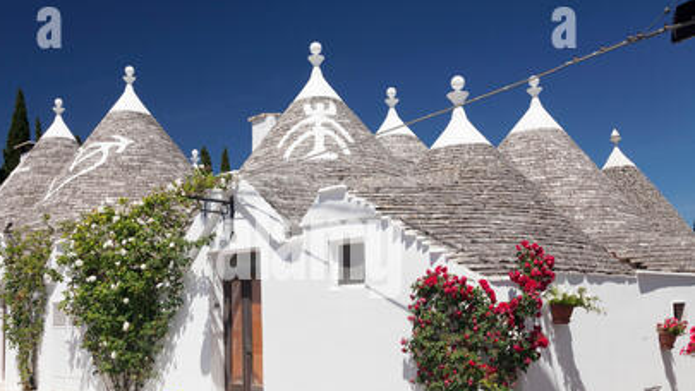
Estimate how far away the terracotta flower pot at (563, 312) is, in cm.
814.8
